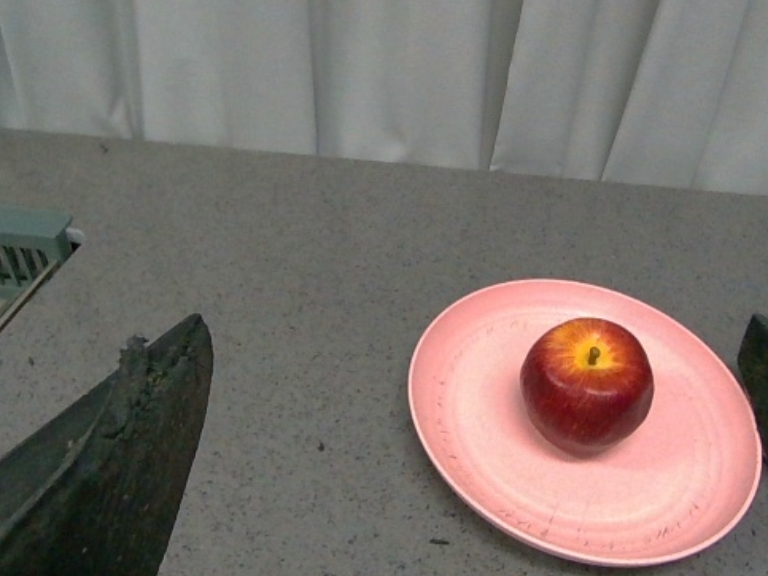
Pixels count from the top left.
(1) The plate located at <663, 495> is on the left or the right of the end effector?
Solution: right
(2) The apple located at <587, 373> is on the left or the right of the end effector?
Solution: right
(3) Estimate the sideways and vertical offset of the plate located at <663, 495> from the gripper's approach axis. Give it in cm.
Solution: right: 14.6cm / down: 27.5cm
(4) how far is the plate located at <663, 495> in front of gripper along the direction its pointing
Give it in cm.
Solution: roughly 17.2cm
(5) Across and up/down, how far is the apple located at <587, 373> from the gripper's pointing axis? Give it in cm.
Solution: right: 9.6cm / down: 20.2cm
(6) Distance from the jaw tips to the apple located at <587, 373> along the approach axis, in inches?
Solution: roughly 8.0in
